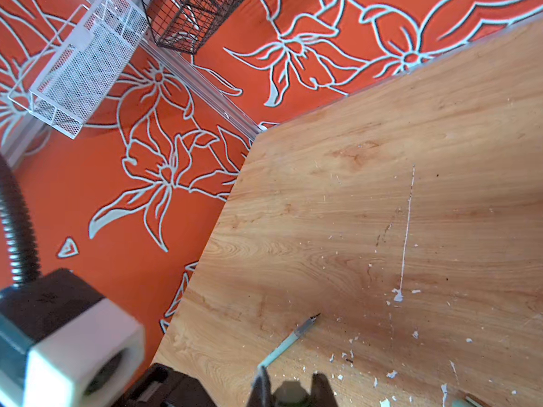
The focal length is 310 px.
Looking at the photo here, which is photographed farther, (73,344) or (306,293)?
(306,293)

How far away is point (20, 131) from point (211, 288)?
1.538 ft

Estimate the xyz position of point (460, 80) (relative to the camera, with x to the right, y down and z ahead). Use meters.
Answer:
(0.269, -0.162, 0.428)

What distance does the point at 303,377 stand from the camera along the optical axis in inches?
15.10

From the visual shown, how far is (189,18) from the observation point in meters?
0.676

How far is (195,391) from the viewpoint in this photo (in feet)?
0.570

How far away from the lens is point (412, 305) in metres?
0.322

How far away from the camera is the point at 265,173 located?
2.479 ft

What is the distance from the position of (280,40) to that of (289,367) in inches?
22.26

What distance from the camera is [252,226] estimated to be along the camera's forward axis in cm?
67.7

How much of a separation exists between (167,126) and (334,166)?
1.567 feet

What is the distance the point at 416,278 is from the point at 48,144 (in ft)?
2.413

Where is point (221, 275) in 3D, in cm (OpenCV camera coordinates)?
(-10.5, 14.5, 67.1)

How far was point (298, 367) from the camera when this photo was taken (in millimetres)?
396

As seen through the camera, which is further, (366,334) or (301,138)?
(301,138)

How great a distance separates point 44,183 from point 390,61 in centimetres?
72.1

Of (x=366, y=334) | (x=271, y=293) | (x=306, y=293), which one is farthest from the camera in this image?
(x=271, y=293)

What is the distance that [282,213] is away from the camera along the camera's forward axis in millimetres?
610

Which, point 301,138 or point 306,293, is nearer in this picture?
point 306,293

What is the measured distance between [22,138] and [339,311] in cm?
67.0

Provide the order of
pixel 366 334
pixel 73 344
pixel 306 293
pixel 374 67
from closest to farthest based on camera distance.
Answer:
pixel 73 344, pixel 366 334, pixel 306 293, pixel 374 67

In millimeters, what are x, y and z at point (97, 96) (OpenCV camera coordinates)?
(-315, -181, 597)

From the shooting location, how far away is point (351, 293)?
0.390m
